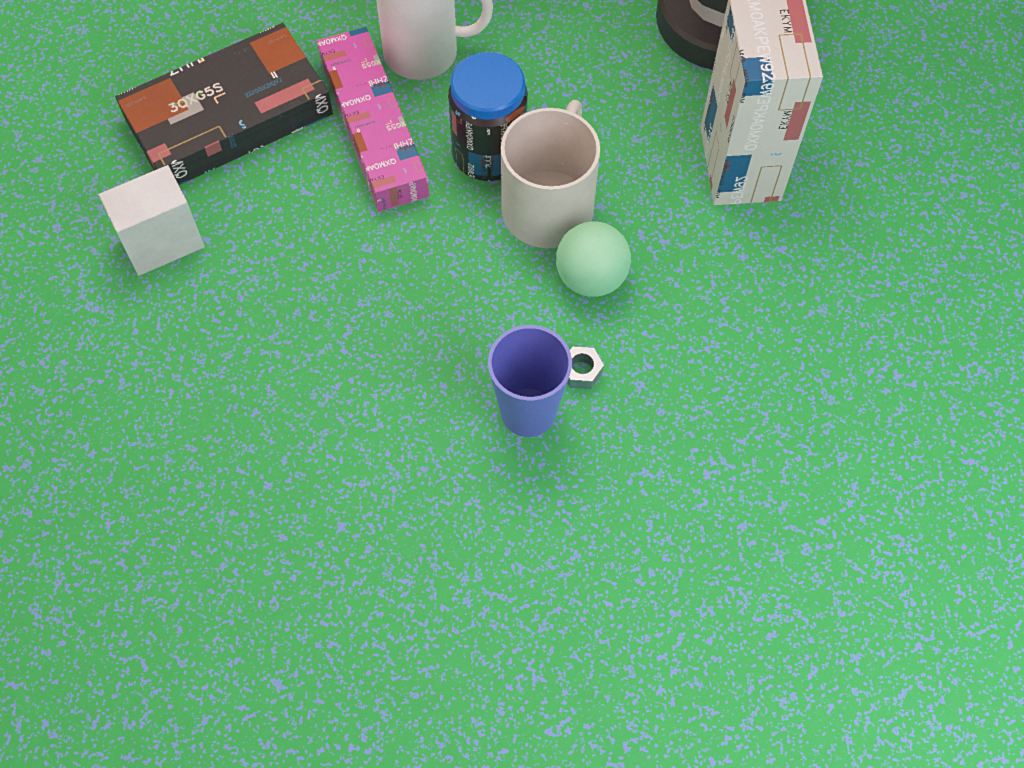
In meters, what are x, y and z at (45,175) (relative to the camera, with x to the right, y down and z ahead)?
(-0.443, -0.198, 1.240)

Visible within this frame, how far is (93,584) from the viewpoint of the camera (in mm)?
1066

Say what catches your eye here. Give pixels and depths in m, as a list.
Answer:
- box [225, 104]: 1.232 m

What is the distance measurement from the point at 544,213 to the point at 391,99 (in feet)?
0.67

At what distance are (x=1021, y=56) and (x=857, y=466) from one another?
1.614 feet

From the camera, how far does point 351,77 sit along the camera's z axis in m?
1.25

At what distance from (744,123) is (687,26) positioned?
0.679 ft

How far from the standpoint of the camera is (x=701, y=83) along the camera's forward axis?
1.29 m

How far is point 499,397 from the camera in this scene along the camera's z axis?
1063 mm

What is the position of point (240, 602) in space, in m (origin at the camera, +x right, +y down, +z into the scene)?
(-0.220, 0.177, 1.060)

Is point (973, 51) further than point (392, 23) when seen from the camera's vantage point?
Yes

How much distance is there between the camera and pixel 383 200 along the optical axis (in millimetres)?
1209

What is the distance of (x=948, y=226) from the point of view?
121.8 centimetres

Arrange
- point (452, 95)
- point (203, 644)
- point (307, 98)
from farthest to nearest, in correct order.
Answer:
1. point (307, 98)
2. point (452, 95)
3. point (203, 644)

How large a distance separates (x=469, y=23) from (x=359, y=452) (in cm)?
47.9

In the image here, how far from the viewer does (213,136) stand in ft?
3.99

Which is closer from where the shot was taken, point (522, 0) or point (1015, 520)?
point (1015, 520)

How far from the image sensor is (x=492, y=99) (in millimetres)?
1145
